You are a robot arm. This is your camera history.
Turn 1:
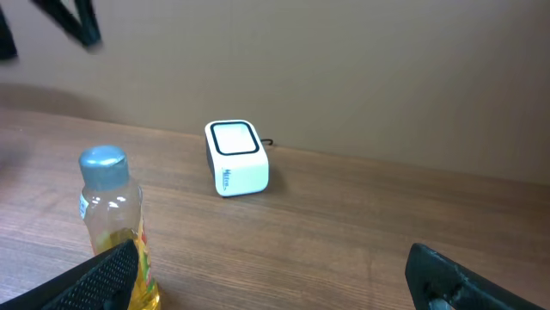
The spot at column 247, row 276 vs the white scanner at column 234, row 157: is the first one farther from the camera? nope
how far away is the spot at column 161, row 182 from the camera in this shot ~475 mm
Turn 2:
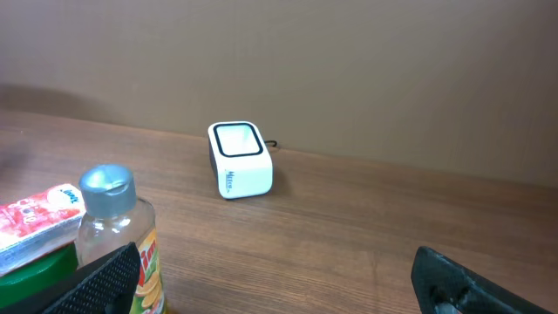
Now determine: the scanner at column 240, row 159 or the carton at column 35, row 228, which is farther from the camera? the scanner
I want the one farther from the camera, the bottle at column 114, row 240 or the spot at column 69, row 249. the spot at column 69, row 249
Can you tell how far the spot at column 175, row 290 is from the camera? ~294 mm
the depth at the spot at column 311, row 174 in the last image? ~543 mm
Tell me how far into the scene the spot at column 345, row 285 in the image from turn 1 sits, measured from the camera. ~312 mm
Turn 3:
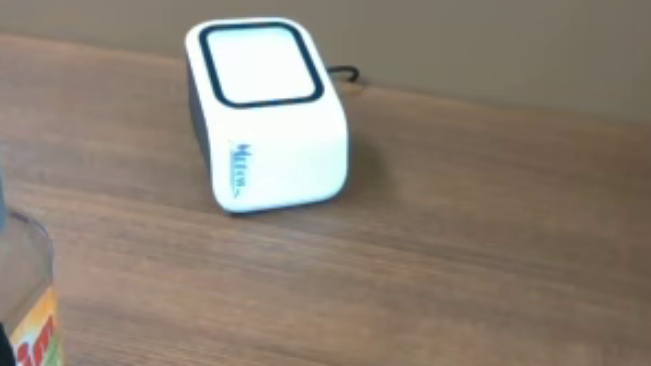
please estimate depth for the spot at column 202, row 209 ~462 mm
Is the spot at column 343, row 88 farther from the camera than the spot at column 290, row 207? yep
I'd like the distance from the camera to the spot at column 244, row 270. ~413 mm
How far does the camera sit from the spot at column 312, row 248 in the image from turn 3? ~432 mm
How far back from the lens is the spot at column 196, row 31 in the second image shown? ~577 mm
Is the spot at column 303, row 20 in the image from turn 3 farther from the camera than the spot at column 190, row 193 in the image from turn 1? yep
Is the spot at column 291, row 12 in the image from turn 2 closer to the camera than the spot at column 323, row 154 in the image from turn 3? nope
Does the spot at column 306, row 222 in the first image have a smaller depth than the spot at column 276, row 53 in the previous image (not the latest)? yep
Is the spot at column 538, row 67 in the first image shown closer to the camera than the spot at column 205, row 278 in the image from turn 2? nope
